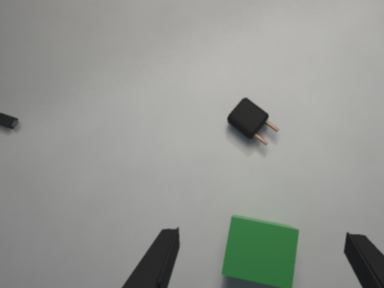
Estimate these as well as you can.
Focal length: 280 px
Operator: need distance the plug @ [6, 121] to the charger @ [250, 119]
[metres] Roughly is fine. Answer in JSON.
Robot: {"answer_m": 0.28}
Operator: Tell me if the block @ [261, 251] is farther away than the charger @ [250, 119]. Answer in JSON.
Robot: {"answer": false}
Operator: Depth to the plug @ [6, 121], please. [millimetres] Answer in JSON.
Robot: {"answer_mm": 353}
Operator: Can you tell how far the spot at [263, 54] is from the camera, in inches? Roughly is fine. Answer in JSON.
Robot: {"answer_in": 13}
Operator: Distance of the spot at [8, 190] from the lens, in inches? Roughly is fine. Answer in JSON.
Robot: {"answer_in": 14}
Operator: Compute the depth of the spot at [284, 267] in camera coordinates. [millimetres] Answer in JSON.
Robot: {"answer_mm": 229}
